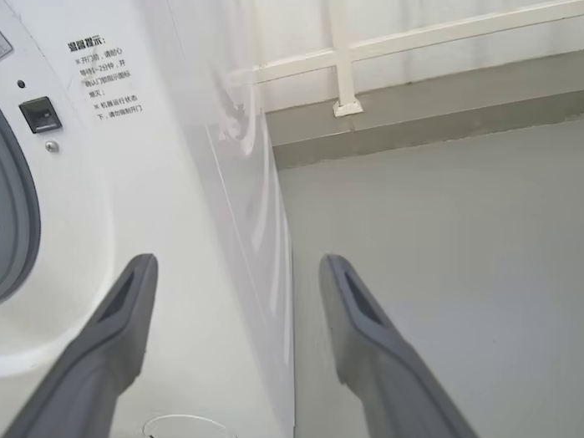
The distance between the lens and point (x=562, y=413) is 505 mm.
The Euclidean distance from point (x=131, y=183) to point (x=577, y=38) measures 1251 mm.
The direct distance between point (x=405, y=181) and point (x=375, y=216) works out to 134 mm.
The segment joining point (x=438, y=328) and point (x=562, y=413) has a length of 164 mm.
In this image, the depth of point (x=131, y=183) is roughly 254 mm.
